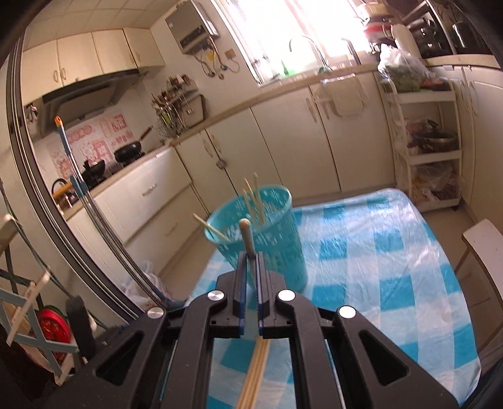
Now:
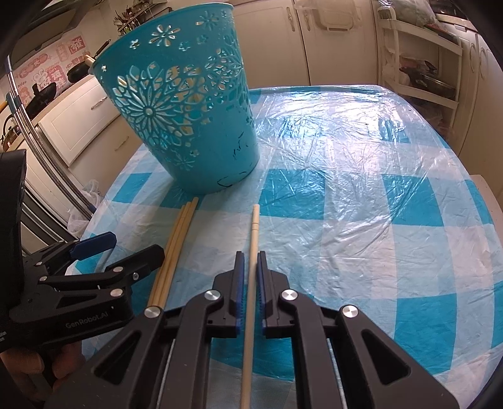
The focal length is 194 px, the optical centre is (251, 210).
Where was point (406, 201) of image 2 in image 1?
[393, 295]
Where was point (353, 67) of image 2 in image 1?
[370, 146]
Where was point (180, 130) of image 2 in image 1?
hidden
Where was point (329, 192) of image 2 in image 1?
[347, 298]
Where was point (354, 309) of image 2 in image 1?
on the gripper
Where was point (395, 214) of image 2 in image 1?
[384, 305]
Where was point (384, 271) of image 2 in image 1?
hidden
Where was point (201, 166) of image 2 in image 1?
hidden
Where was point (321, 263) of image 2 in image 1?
hidden
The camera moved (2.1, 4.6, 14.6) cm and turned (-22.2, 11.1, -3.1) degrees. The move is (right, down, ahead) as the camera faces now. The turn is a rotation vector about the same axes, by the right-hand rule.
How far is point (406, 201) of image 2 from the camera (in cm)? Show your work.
Same point in image 1: (393, 295)
Lens distortion: too large to triangulate
Depth ≈ 12.3 cm
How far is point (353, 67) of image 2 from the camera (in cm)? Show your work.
Same point in image 1: (370, 146)
Lens distortion: too large to triangulate
Depth ≈ 65.0 cm
